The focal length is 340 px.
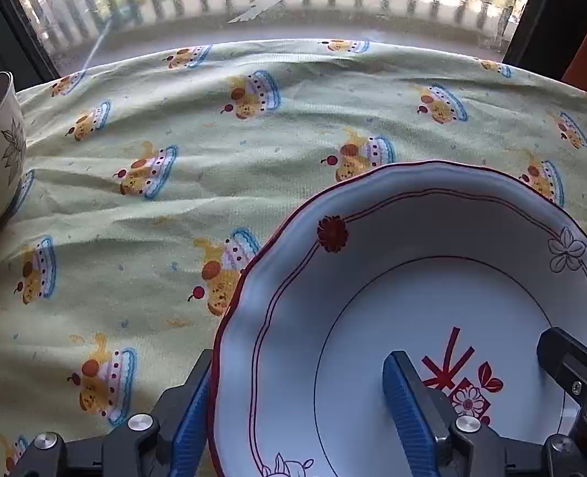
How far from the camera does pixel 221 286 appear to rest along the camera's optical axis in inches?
5.59

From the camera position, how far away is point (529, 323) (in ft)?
0.39

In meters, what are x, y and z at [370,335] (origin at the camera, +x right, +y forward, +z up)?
(0.029, 0.123, -0.036)

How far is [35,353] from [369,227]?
16.8 centimetres

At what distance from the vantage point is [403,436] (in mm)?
85

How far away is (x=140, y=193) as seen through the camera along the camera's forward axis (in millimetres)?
167

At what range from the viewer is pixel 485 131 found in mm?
179

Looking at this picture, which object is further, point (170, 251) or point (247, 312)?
point (170, 251)

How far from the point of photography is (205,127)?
185 mm

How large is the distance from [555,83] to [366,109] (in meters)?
0.19

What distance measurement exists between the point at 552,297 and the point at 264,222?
0.446 feet

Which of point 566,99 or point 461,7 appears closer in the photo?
point 566,99

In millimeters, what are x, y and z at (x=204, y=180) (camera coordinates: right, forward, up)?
(-45, 167, 29)

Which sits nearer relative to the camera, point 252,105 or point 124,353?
point 124,353

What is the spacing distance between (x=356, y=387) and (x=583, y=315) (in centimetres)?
10.6

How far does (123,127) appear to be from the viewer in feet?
0.63

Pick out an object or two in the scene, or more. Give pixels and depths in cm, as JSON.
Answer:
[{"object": "white plate", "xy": [410, 258], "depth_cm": 13.3}]

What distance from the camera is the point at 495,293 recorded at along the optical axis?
0.414ft
